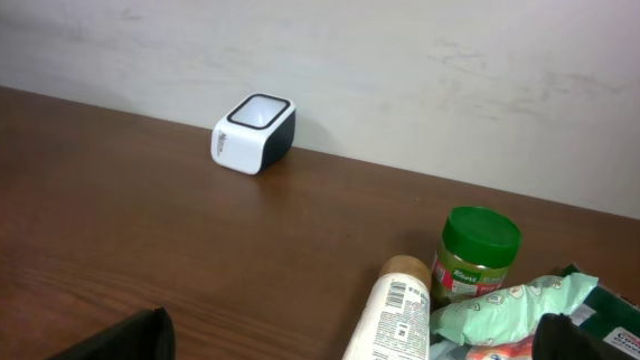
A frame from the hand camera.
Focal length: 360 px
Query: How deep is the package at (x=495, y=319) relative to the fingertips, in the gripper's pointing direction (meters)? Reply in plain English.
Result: Projected onto the approach axis, the distance from the fingertips to the package at (x=495, y=319) comes to 0.131 meters.
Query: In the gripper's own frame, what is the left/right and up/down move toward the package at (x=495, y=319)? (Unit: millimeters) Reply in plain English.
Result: The sideways and vertical offset from the gripper's axis to the package at (x=495, y=319) is 108 millimeters right and 115 millimeters down.
